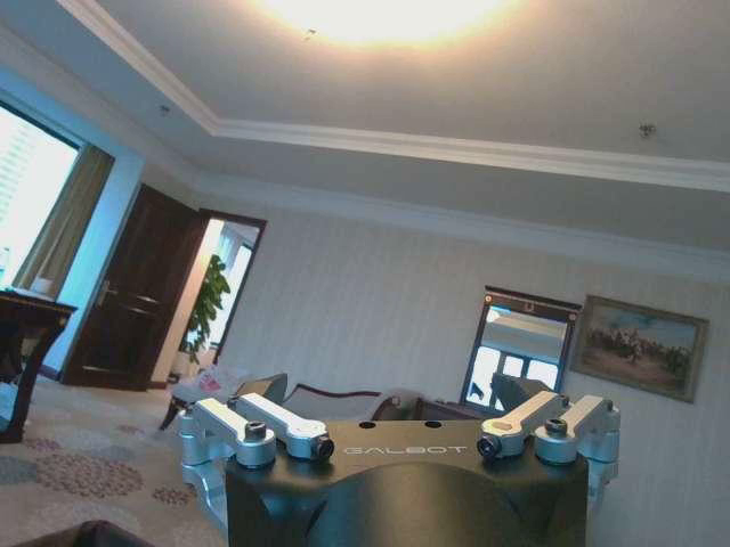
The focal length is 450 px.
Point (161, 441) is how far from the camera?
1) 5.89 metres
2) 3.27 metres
2)
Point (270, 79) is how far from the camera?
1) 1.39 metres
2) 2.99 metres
2)
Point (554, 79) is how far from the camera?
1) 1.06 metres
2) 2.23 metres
2)
